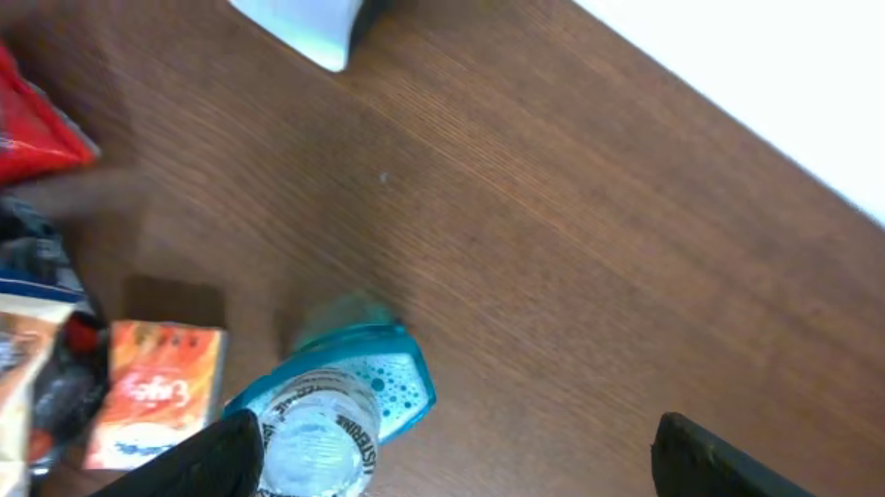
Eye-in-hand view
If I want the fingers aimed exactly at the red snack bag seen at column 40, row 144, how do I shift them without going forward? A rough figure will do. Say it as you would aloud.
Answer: left: two hundred fourteen millimetres, up: twenty-six millimetres
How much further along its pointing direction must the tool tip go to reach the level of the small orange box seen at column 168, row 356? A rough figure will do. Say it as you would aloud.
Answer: one hundred twenty-seven millimetres
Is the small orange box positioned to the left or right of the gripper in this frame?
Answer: left
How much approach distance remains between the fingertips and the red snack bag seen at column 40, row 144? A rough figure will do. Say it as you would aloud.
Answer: one hundred seventy-two millimetres
